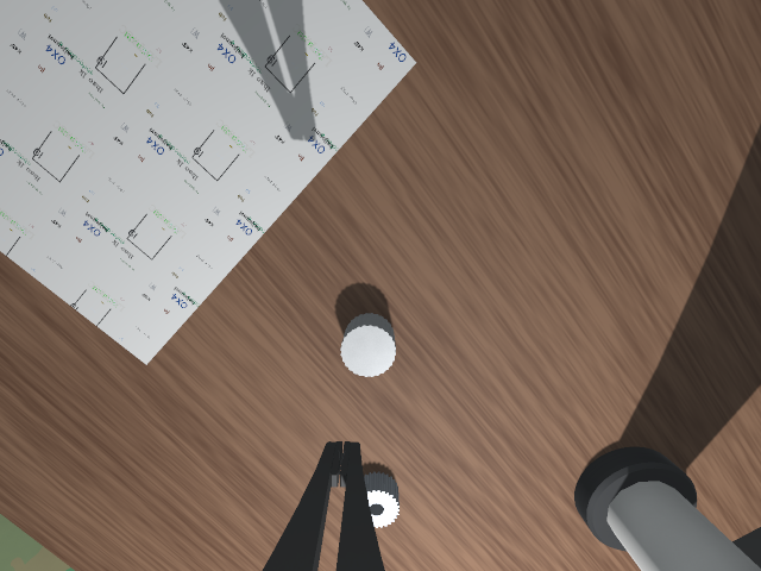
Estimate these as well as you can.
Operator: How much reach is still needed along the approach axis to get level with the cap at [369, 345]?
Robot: 9.9 centimeters.
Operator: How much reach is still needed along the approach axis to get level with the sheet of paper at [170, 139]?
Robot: 13.2 centimeters.
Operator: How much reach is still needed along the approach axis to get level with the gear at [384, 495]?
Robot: 10.3 centimeters.
